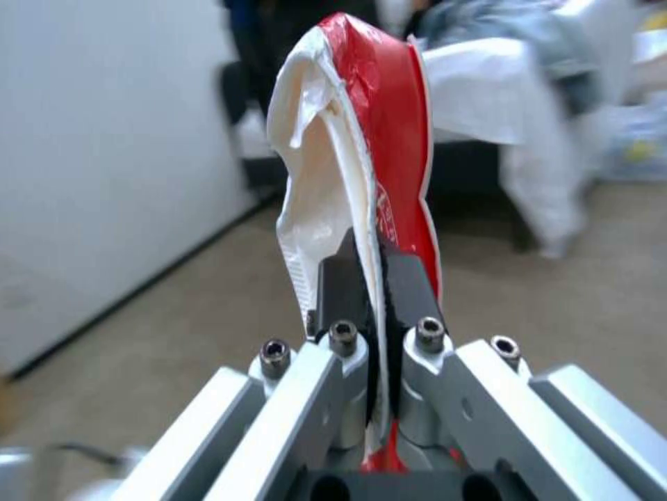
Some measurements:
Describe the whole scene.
A metal gripper with black fingertips holds a crumpled red and white item upright in the middle of the view. Behind it is a blurry room with a plain pale wall on the left and a brownish floor. Draped white fabric and other clutter are in the background.
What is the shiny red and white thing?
It looks like a crumpled, empty wrapper or packet.
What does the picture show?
A gripper is holding a crumpled red and white wrapper-like item in a blurry room.
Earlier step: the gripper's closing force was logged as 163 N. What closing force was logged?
163 N
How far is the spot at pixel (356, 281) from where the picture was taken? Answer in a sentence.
It's roughly 0.11 metres from the lens.
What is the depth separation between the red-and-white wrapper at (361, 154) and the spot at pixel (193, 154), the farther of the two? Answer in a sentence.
The gap is 2.21 metres.
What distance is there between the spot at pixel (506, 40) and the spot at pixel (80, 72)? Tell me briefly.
Around 2.14 metres, point to point.
